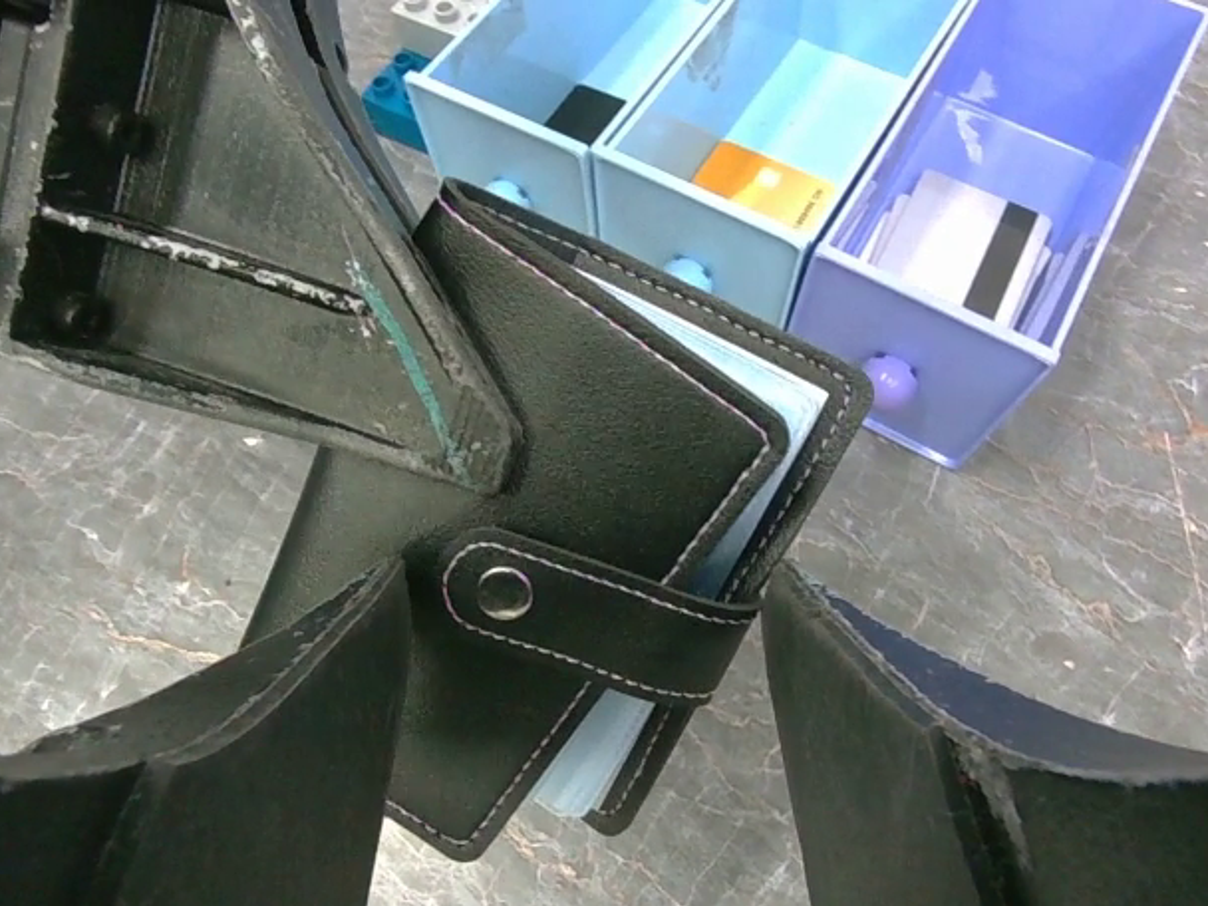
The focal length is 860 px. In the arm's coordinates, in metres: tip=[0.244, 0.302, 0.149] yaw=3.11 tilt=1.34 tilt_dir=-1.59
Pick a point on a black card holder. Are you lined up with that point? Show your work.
Black card holder: at (561, 616)
Going straight down, the gripper lands at: (586, 576)
Error right in the image ~ -0.004 m
Error up in the image ~ -0.008 m
Image right, in the arm's axes = (cos(yaw), sin(yaw)) = (cos(3.11), sin(3.11)) = (-1.000, 0.032)
Image up, in the arm's axes = (-sin(yaw), cos(yaw)) = (-0.032, -1.000)
Move = error right * image right + error up * image up = -0.004 * (-1.000, 0.032) + (-0.008) * (-0.032, -1.000) = (0.004, 0.008) m
Target = tip + move = (0.244, 0.302) + (0.004, 0.008) = (0.248, 0.310) m
Distance to move = sqrt(0.004**2 + 0.008**2) = 0.009 m
Lined up (within 0.02 m)? 0.009 < 0.02, so yes
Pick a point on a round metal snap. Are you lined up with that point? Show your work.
Round metal snap: at (503, 585)
Going straight down, the gripper lands at: (586, 576)
Error right in the image ~ -0.014 m
Error up in the image ~ -0.003 m
Image right, in the arm's axes = (cos(yaw), sin(yaw)) = (cos(3.11), sin(3.11)) = (-1.000, 0.032)
Image up, in the arm's axes = (-sin(yaw), cos(yaw)) = (-0.032, -1.000)
Move = error right * image right + error up * image up = -0.014 * (-1.000, 0.032) + (-0.003) * (-0.032, -1.000) = (0.014, 0.003) m
Target = tip + move = (0.244, 0.302) + (0.014, 0.003) = (0.258, 0.305) m
Distance to move = sqrt(0.014**2 + 0.003**2) = 0.014 m
Lined up (within 0.02 m)? 0.014 < 0.02, so yes
